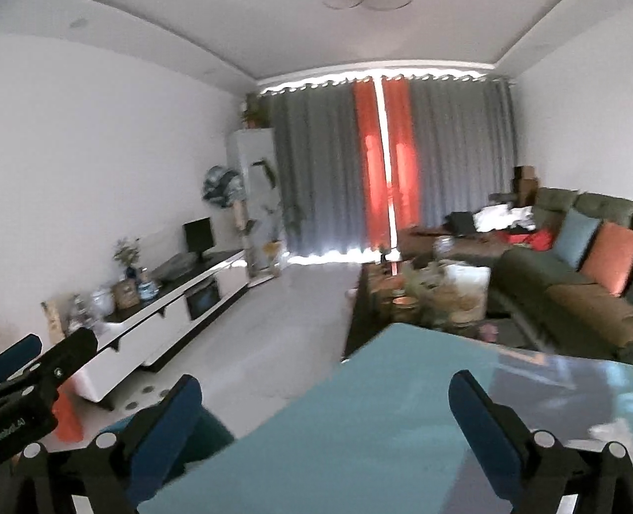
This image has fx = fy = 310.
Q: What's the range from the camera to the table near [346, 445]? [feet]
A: Approximately 0.8 ft.
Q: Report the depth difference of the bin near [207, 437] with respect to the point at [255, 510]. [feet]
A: Estimated 0.6 ft.
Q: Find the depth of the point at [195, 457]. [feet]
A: Roughly 1.3 ft from the viewpoint.
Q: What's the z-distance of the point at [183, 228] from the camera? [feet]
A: Its depth is about 8.6 ft.
